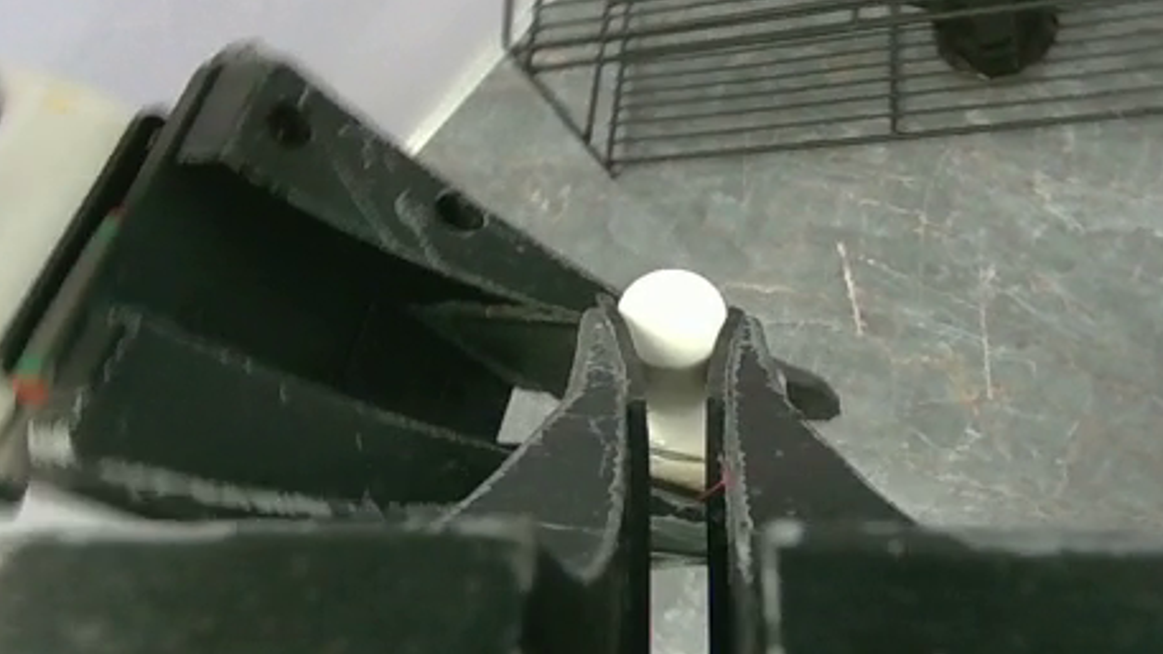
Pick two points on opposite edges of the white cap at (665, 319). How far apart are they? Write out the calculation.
True size ≈ 1.4 cm
Edges: (624, 319), (724, 319)
Size in the image = 724 - 624 = 100 px
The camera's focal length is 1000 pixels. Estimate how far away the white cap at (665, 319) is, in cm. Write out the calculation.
Distance = focal length * true size / size in the image = 1000 * 1.4 / 100 = 14.0 cm
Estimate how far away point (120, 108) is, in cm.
16.7
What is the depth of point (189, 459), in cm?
14.2
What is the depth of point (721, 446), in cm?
9.6
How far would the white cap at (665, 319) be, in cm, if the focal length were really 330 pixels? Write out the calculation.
Distance = focal length * true size / size in the image = 330 * 1.4 / 100 = 4.6 cm
